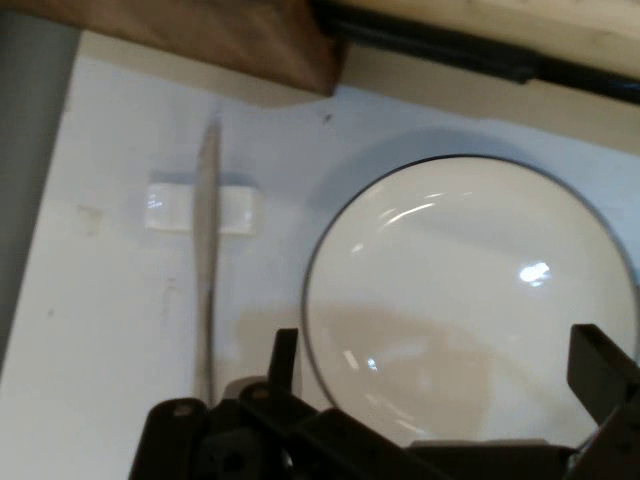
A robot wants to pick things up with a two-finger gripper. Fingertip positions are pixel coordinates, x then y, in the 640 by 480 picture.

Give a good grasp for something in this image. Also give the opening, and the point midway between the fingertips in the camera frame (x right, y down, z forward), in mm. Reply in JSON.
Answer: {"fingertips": [[203, 252], [207, 168]], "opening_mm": 56, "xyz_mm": [-76, -19, 398]}

